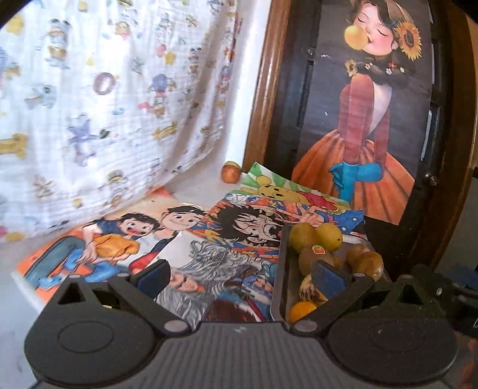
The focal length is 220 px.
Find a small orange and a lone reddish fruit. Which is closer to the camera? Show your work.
Small orange: pixel (302, 310), depth ≈ 22.1 cm
Lone reddish fruit: pixel (231, 173), depth ≈ 69.8 cm
Comparison: 22.1 < 69.8
Closer to the camera: small orange
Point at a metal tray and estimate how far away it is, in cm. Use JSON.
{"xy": [279, 269], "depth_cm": 31.4}
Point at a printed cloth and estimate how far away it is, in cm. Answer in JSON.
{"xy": [105, 104], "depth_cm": 25.2}
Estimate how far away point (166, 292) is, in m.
0.239
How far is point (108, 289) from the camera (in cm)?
8.2
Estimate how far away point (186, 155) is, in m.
0.519
